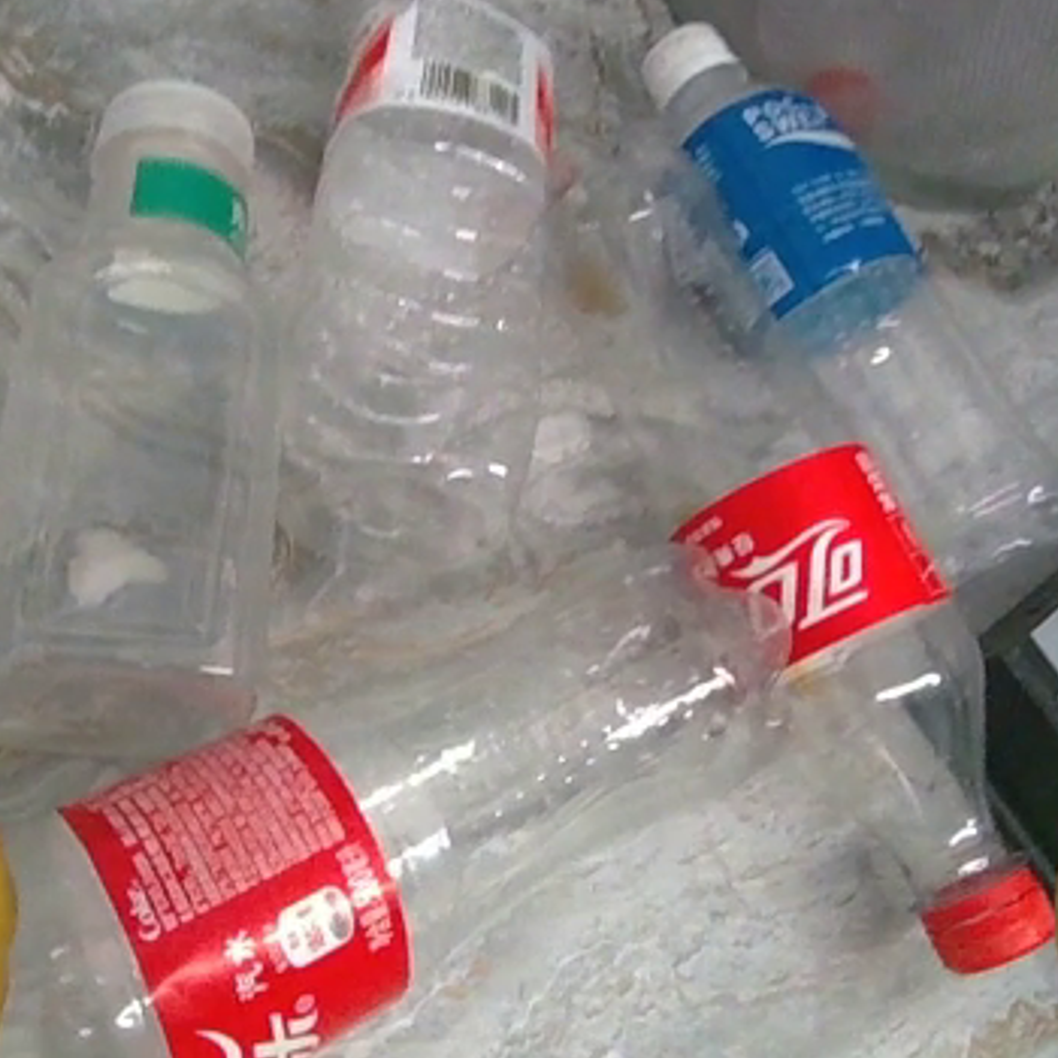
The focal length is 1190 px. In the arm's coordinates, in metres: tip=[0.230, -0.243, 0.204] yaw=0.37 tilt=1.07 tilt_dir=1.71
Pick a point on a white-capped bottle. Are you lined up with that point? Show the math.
White-capped bottle: at (119, 587)
Where the gripper would land if lowered vertically: (219, 1048)
Gap right in the picture ≈ -0.031 m
Gap up in the picture ≈ 0.078 m
Picture right, in the arm's axes = (cos(yaw), sin(yaw)) = (cos(0.37), sin(0.37)) = (0.932, 0.362)
Picture up, in the arm's axes = (-sin(yaw), cos(yaw)) = (-0.362, 0.932)
Move = gap right × picture right + gap up × picture up = -0.031 × (0.932, 0.362) + 0.078 × (-0.362, 0.932) = (-0.057, 0.061) m
Target = tip + move = (0.230, -0.243) + (-0.057, 0.061) = (0.173, -0.182) m
Length of the move = √((-0.057)² + 0.061²) = 0.083 m
Lined up (within 0.02 m)? 0.083 ≥ 0.02, so no
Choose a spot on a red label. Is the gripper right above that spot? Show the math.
Red label: at (240, 866)
Where the gripper would land if lowered vertically: (219, 1048)
Gap right in the picture ≈ -0.002 m
Gap up in the picture ≈ 0.028 m
Picture right, in the arm's axes = (cos(yaw), sin(yaw)) = (cos(0.37), sin(0.37)) = (0.932, 0.362)
Picture up, in the arm's axes = (-sin(yaw), cos(yaw)) = (-0.362, 0.932)
Move = gap right × picture right + gap up × picture up = -0.002 × (0.932, 0.362) + 0.028 × (-0.362, 0.932) = (-0.012, 0.025) m
Target = tip + move = (0.230, -0.243) + (-0.012, 0.025) = (0.218, -0.218) m
Length of the move = √((-0.012)² + 0.025²) = 0.028 m
Lined up (within 0.02 m)? 0.028 ≥ 0.02, so no
